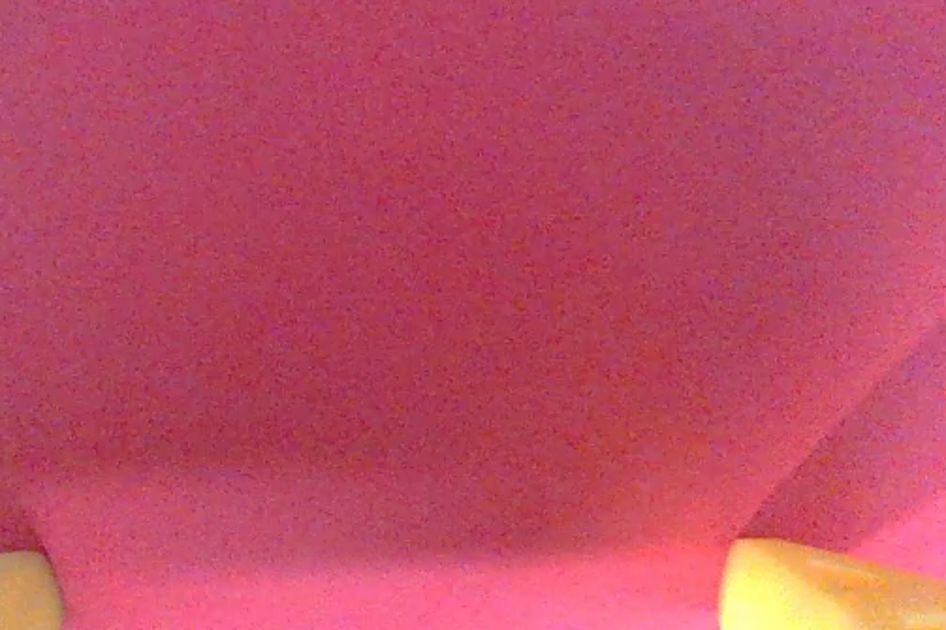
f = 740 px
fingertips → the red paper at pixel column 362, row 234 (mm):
46
